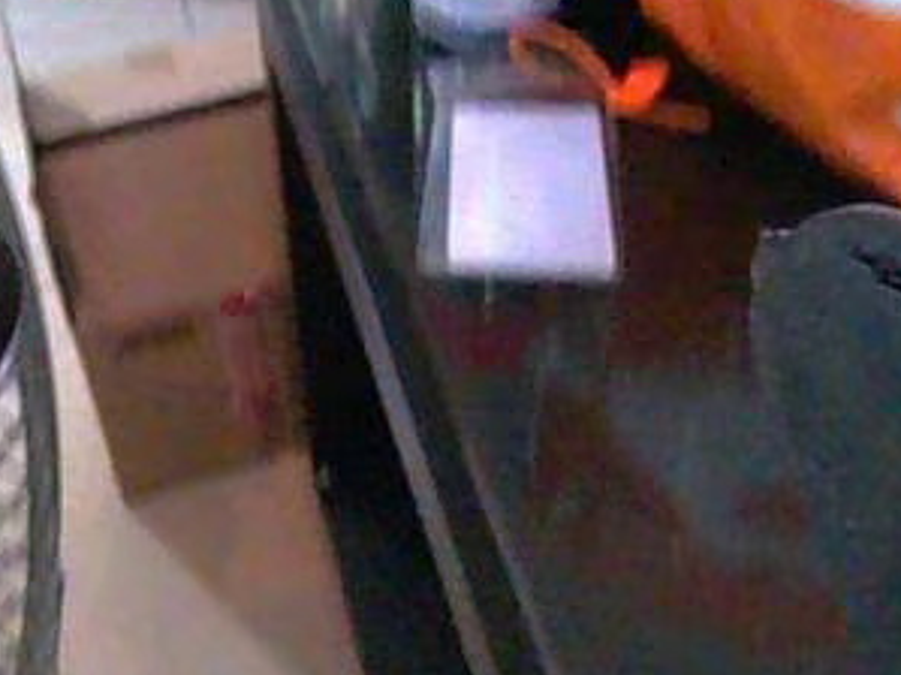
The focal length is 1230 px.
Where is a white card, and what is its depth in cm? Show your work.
Location: (525, 158)
Edge pixels: (450, 189), (607, 189)
Size in the image = 607 - 450 = 157 px
True size ≈ 5.1 cm
Distance from the camera = focal length * true size / size in the image = 1230 * 5.1 / 157 = 40.0 cm
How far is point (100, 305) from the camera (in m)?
0.875
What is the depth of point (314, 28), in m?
0.514
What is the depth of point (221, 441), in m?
0.975
